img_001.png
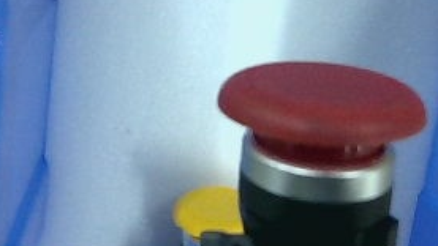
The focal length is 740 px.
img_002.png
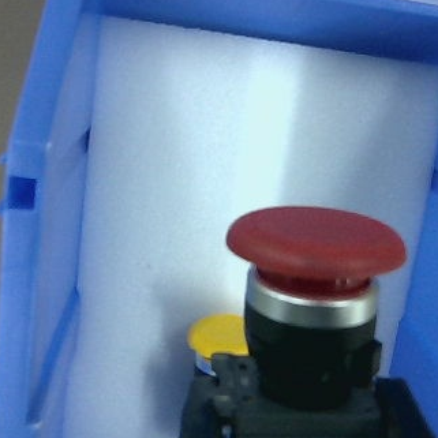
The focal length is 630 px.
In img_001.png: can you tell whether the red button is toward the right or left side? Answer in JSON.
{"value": "right"}

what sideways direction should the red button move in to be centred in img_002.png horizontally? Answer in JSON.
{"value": "left"}

